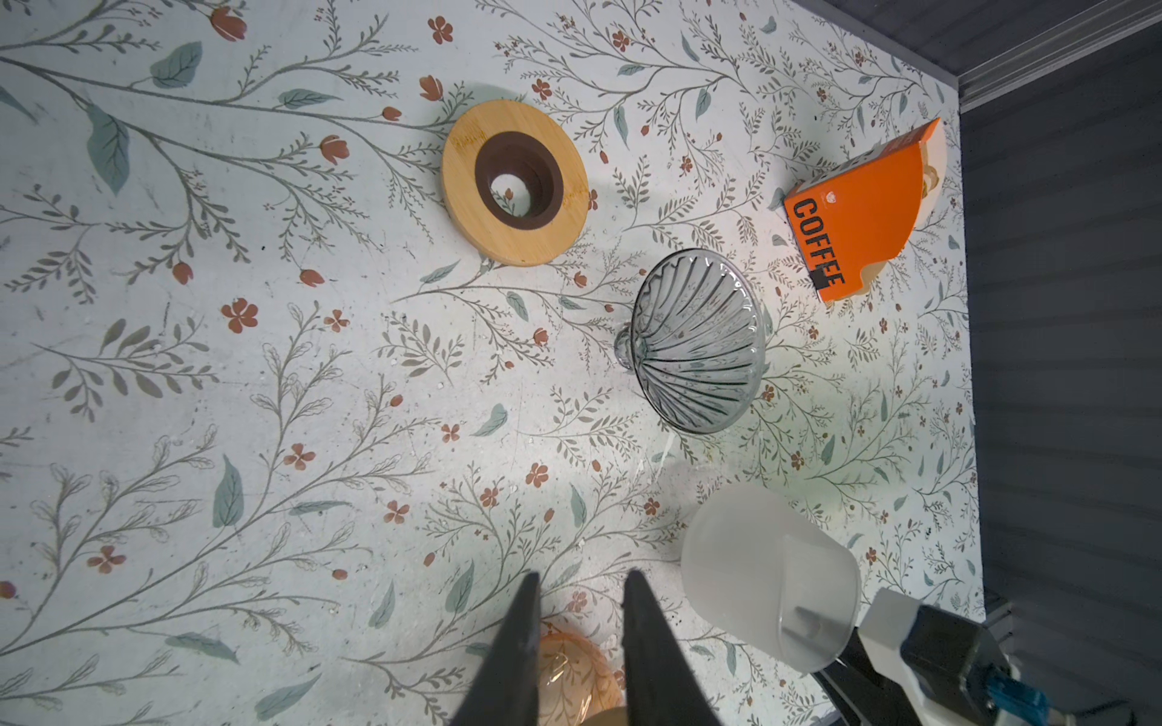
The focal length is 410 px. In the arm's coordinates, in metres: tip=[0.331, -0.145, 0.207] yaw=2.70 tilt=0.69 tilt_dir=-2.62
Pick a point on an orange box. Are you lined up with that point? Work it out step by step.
Orange box: at (857, 210)
Going straight down, the gripper lands at: (451, 470)
Offset right in the image ≈ 0.338 m
Offset up in the image ≈ 0.201 m
Image right, in the arm's axes = (cos(yaw), sin(yaw)) = (cos(2.70), sin(2.70)) = (-0.904, 0.427)
Image up, in the arm's axes = (-sin(yaw), cos(yaw)) = (-0.427, -0.904)
Move = offset right * image right + offset up * image up = 0.338 * (-0.904, 0.427) + 0.201 * (-0.427, -0.904) = (-0.391, -0.037) m
New position = tip + move = (0.331, -0.145) + (-0.391, -0.037) = (-0.060, -0.182) m
Distance to move = sqrt((-0.391)^2 + (-0.037)^2) = 0.393 m
Lined up (within 0.02 m)? 0.393 >= 0.02, so no
